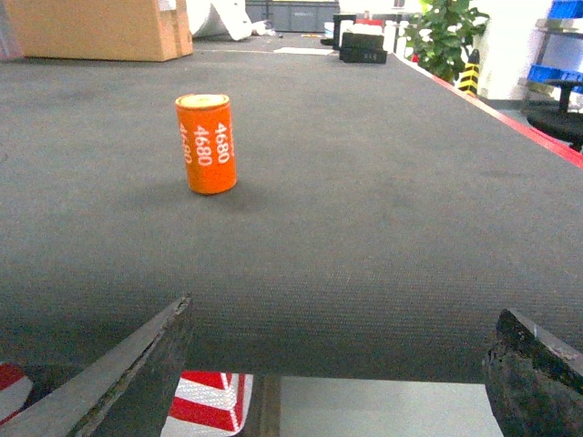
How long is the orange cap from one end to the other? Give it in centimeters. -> 8.7
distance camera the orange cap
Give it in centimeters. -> 31.2
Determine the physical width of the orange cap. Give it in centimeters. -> 4.4
